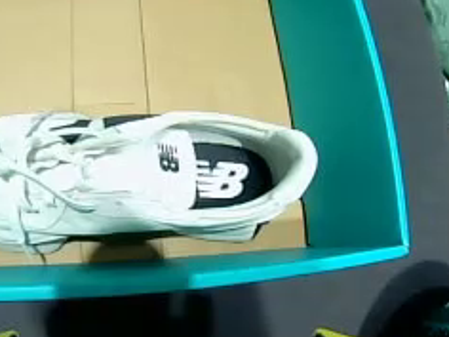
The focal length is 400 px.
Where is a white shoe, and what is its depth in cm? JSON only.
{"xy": [122, 178], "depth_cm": 24.5}
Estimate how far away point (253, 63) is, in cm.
38.5
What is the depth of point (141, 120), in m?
0.252
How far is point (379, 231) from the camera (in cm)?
26.6
